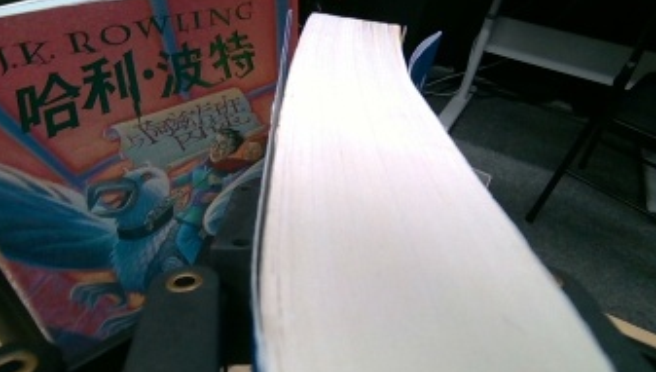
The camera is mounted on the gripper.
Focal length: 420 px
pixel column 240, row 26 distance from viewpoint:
0.206 m.
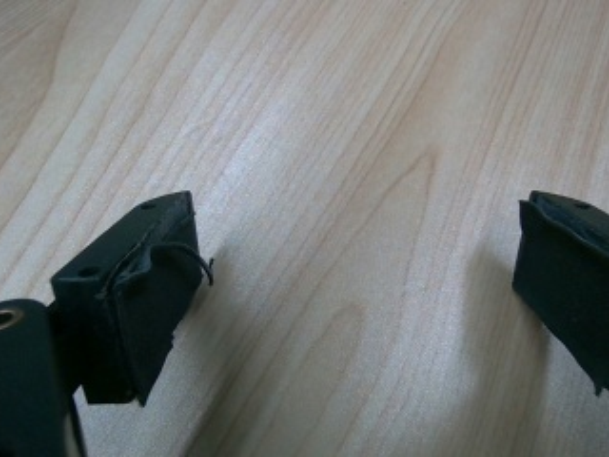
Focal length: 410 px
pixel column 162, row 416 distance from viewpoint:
0.090 m.
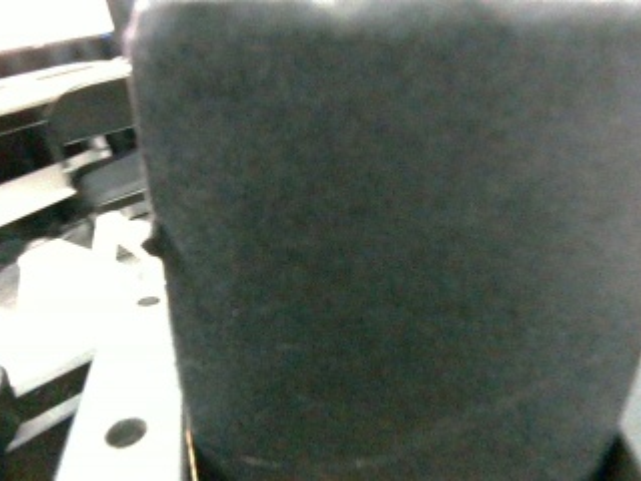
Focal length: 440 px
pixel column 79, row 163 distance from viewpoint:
1.822 m.
